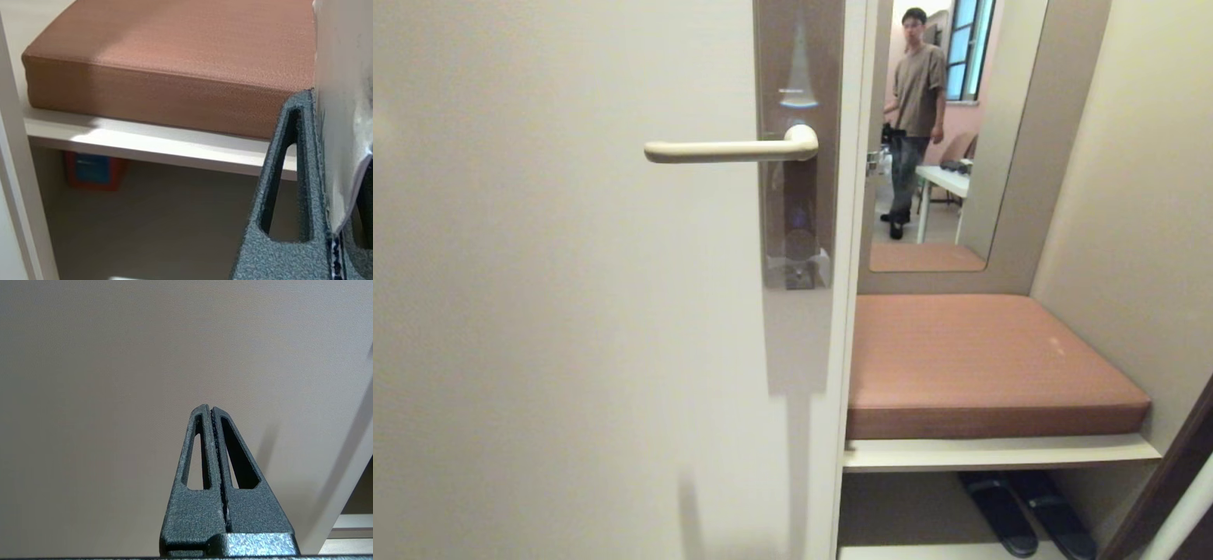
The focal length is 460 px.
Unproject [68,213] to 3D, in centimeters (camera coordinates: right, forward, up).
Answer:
(-23.6, 99.5, -15.0)

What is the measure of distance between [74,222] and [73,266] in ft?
0.349

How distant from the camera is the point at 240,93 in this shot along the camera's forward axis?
590 millimetres

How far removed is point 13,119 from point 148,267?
453 mm

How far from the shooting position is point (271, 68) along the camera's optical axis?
23.83 inches

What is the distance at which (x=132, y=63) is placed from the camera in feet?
1.994

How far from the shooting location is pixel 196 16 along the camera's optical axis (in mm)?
721

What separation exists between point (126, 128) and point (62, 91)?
0.097 meters

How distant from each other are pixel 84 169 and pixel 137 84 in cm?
45.4

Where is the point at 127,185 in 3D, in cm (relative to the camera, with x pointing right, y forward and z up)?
(-12.6, 105.5, -10.1)

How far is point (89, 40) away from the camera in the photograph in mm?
643

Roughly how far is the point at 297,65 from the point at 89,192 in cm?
59.7

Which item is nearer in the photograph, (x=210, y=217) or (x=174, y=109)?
(x=174, y=109)

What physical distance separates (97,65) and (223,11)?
0.246 m

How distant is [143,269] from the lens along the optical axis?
885mm

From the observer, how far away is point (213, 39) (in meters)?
0.660

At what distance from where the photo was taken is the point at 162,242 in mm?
934

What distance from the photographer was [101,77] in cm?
62.2

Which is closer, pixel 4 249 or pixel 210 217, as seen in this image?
pixel 4 249

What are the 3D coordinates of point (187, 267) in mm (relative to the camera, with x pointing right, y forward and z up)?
(5, 887, -243)
